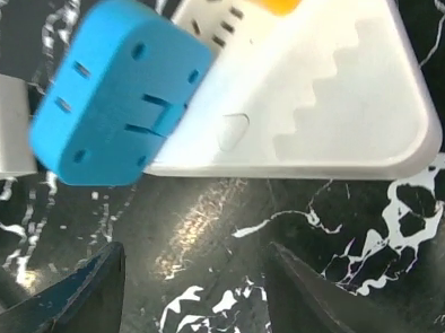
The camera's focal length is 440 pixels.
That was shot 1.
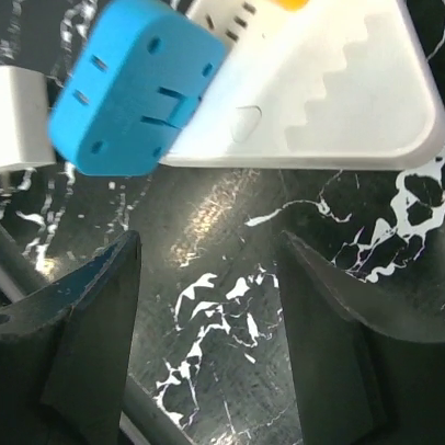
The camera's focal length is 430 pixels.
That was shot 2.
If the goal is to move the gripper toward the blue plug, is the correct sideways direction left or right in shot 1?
left
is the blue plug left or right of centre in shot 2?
left
